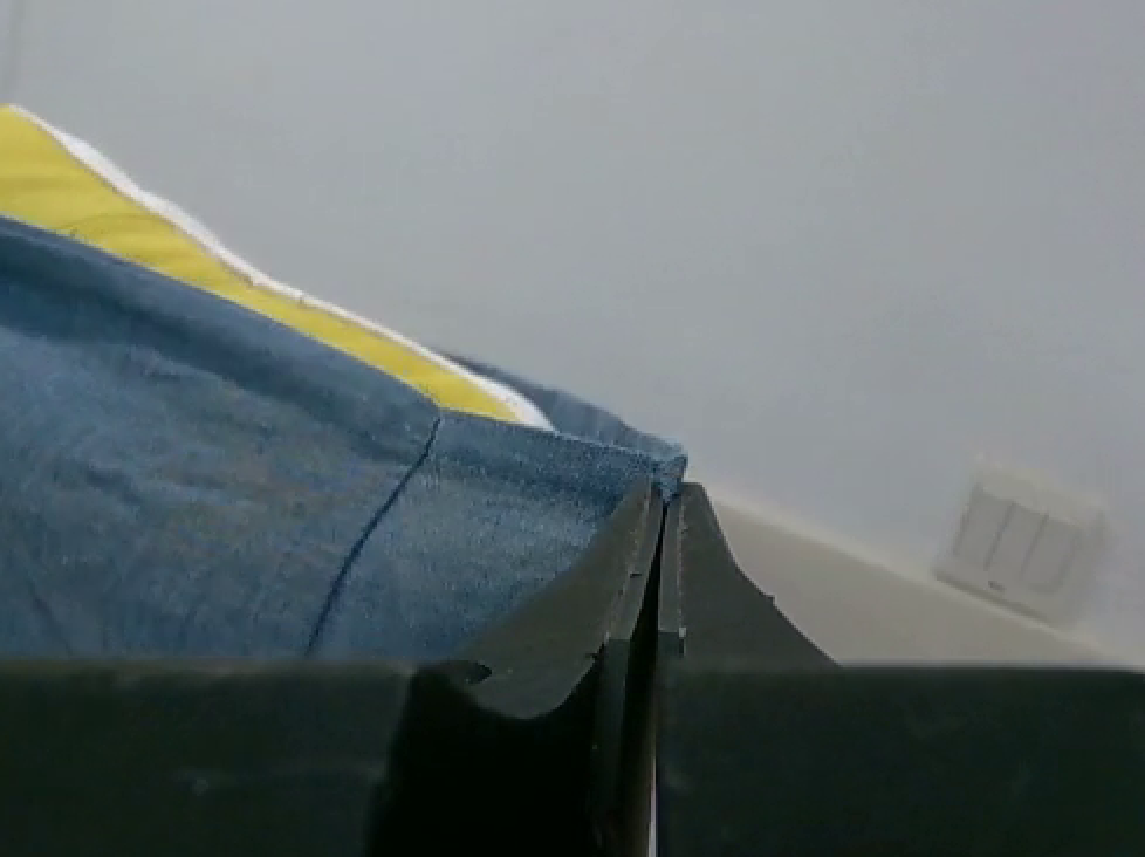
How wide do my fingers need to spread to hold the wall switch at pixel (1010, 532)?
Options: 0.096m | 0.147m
0.096m

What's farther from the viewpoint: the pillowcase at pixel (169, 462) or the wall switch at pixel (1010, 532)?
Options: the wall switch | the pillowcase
the wall switch

